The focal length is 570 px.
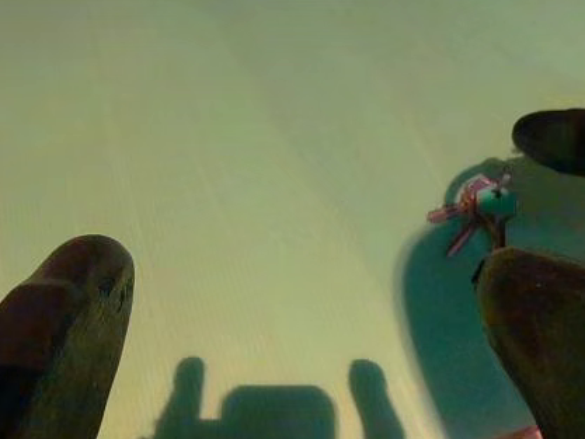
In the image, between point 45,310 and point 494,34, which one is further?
point 494,34

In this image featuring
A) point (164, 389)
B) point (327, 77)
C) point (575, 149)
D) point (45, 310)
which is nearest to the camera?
point (45, 310)

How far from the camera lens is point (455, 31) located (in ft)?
1.25

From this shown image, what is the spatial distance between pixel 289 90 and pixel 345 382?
181 millimetres

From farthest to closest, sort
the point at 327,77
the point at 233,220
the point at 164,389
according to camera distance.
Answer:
the point at 327,77, the point at 233,220, the point at 164,389

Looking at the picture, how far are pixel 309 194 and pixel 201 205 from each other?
0.192ft

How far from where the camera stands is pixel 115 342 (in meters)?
0.09

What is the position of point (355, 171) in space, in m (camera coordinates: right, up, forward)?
(0.035, 0.026, 0.317)

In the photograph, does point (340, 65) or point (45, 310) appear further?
point (340, 65)

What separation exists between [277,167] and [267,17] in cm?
12.8

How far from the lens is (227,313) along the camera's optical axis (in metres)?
0.27

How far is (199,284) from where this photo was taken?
280 millimetres

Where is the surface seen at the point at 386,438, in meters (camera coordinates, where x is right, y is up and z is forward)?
(0.040, -0.095, 0.244)

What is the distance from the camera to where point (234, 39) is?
0.37 meters

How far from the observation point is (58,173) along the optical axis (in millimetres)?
314

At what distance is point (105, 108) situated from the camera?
1.115 feet

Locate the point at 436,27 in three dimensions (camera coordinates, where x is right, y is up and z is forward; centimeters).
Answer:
(9.6, 12.8, 38.3)

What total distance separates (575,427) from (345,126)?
0.27 metres

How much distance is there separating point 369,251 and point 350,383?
6.9cm

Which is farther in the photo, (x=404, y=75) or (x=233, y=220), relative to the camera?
(x=404, y=75)

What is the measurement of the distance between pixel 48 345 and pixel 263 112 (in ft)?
0.93

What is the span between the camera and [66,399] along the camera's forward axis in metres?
0.07

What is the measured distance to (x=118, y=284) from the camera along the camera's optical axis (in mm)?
93
